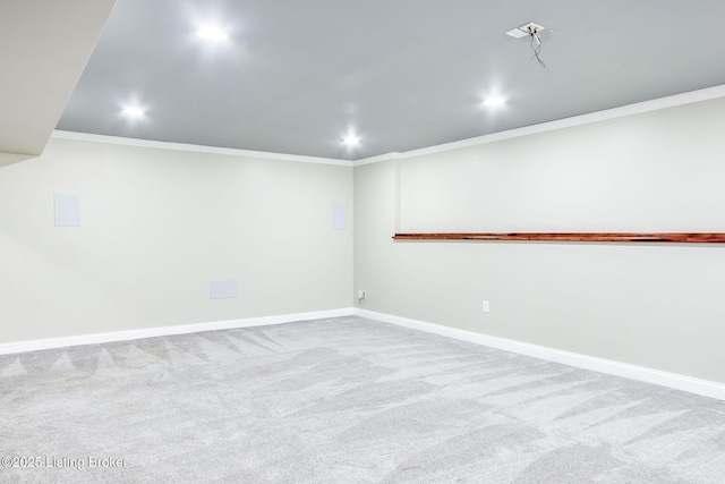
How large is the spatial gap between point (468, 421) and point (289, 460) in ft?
3.95

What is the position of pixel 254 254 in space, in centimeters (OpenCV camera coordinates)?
(-146, 17, 635)

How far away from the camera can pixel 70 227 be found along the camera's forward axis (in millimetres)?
5168

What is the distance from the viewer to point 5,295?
15.8 feet

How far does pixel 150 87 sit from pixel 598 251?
4011mm

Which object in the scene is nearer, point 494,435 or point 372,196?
point 494,435

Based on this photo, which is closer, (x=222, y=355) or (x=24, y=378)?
(x=24, y=378)

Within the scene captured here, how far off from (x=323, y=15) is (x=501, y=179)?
329 cm

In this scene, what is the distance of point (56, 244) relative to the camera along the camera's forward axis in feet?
16.7

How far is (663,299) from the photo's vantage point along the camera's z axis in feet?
12.6

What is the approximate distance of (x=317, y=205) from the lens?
6.88 meters

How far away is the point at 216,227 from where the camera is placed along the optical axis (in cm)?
607

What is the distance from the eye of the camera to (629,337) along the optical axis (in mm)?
4035

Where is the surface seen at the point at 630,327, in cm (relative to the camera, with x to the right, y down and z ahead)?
(229, 73, 403)

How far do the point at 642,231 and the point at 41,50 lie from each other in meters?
4.33

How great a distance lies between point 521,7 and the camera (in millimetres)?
2312

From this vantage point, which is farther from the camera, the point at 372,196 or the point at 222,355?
the point at 372,196

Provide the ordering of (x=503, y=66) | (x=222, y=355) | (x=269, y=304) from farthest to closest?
(x=269, y=304), (x=222, y=355), (x=503, y=66)

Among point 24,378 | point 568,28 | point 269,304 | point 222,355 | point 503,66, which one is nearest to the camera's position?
point 568,28

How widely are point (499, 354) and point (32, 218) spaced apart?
5067 mm

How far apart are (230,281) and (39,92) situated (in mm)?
3684

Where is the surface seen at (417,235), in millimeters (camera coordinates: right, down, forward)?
(711, -88, 6098)

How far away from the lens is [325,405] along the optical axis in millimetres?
3344
